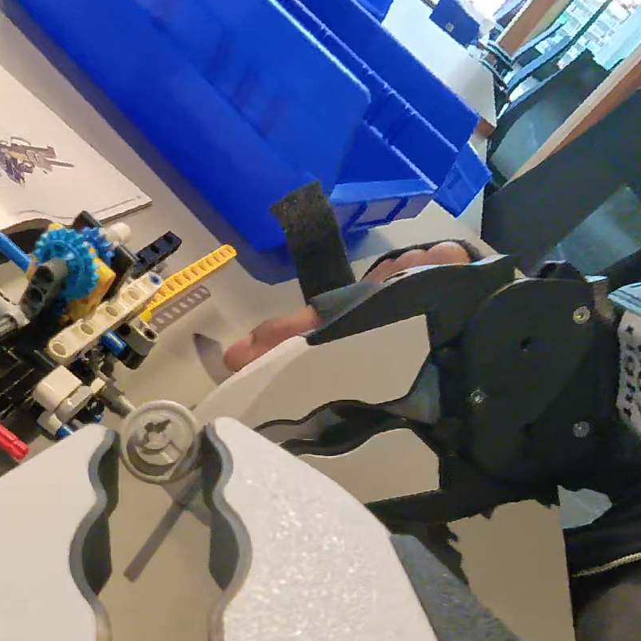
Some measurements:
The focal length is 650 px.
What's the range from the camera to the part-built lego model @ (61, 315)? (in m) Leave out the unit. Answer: 0.201
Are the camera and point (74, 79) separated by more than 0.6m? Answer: no
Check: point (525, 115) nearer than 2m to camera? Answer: no
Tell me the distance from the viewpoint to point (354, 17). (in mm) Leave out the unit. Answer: 589
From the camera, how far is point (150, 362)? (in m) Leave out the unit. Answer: 0.274
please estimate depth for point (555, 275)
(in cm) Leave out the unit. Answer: 25.2
